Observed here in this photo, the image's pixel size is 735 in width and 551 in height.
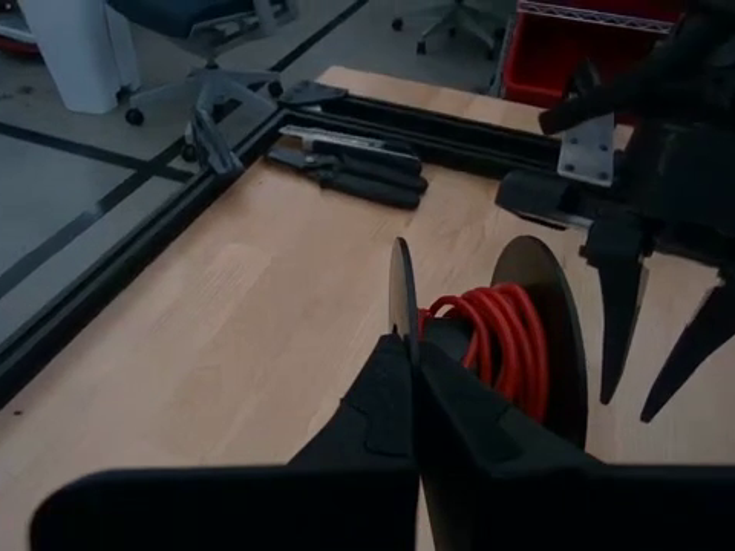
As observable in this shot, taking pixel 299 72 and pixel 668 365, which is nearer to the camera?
pixel 668 365

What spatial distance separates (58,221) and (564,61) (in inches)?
68.68

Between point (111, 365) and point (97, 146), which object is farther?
point (97, 146)

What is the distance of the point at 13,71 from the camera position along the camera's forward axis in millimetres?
2331

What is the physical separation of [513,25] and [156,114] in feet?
4.811

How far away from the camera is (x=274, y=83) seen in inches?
88.56

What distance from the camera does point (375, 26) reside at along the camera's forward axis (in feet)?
9.887

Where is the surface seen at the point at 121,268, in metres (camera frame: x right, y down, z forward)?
(-0.177, -0.005, 0.356)

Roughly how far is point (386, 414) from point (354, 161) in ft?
1.411

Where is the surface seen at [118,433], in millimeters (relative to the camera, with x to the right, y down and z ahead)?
(-142, 90, 281)

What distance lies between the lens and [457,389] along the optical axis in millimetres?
80

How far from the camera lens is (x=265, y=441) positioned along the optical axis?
0.282 metres

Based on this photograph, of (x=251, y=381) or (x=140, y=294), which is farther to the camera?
(x=140, y=294)

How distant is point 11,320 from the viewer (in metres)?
1.307

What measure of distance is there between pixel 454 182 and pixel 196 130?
251mm

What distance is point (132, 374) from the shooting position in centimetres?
31.0

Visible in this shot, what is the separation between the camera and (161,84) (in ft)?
7.323
